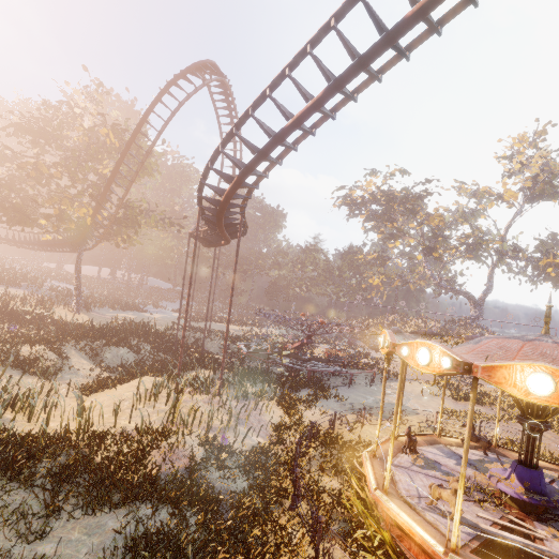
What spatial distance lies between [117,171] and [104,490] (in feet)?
81.3

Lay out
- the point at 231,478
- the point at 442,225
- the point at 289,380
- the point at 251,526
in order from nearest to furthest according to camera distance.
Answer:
the point at 251,526
the point at 231,478
the point at 289,380
the point at 442,225

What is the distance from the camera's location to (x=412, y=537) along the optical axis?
6733 mm

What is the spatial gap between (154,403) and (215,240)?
13.2 metres

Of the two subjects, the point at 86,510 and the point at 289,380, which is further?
the point at 289,380

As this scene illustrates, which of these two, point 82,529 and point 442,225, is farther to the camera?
point 442,225

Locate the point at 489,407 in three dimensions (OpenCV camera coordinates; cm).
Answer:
(1405, 860, 2259)

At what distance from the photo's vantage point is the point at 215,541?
717 cm

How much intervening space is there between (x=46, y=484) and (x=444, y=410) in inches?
775

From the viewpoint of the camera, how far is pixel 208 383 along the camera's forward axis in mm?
18048

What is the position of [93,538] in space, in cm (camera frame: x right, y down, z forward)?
(-368, 513, 651)

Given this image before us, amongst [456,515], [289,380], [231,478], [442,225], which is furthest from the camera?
[442,225]

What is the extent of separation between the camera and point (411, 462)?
33.1 feet

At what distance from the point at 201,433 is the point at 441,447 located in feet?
27.3

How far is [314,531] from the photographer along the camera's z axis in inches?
332

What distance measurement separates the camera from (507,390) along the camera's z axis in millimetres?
5845

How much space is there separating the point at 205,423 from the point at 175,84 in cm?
2395

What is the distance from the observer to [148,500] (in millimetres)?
7742

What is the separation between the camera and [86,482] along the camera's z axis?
8426 mm

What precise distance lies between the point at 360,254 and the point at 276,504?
167ft

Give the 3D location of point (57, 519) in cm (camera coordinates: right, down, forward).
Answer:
(-461, 500, 684)

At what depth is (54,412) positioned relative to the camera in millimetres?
12830
